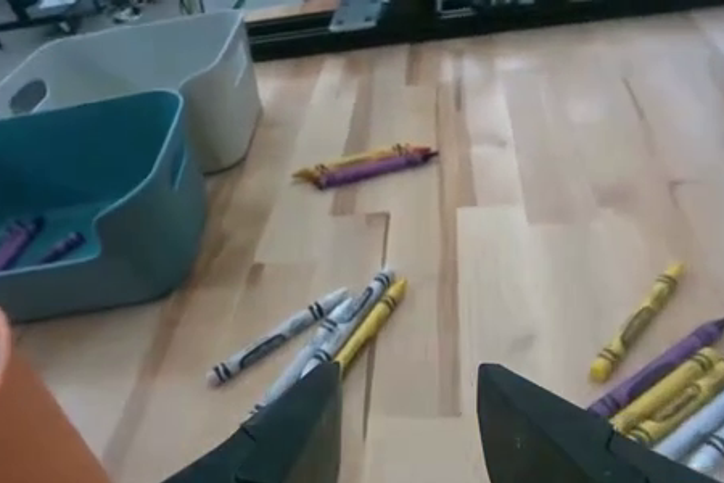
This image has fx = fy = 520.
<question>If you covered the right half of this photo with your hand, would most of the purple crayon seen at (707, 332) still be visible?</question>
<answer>No</answer>
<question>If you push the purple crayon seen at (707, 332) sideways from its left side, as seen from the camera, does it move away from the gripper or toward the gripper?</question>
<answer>Away from the gripper</answer>
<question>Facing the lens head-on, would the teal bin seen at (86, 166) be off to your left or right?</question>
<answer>Right</answer>
